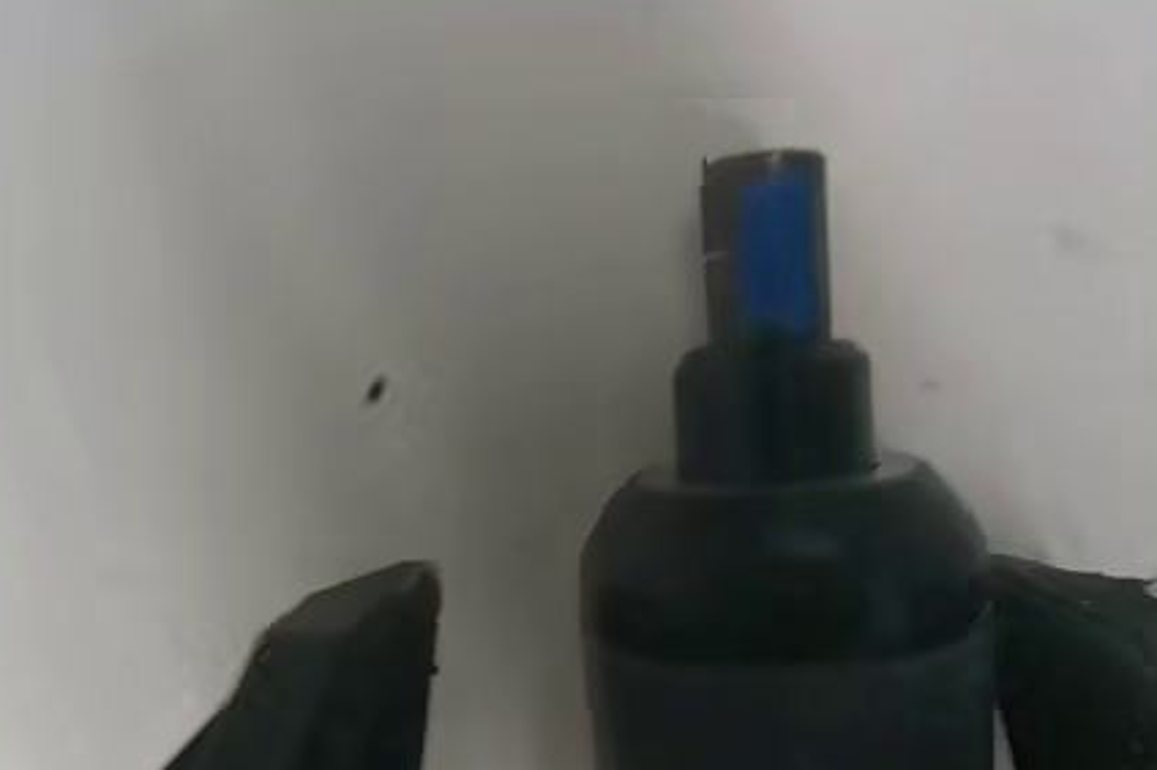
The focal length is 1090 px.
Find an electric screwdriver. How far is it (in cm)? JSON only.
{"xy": [789, 738], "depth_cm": 8.0}
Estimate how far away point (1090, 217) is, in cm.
9.3
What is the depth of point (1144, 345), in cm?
9.4
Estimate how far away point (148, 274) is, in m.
0.106
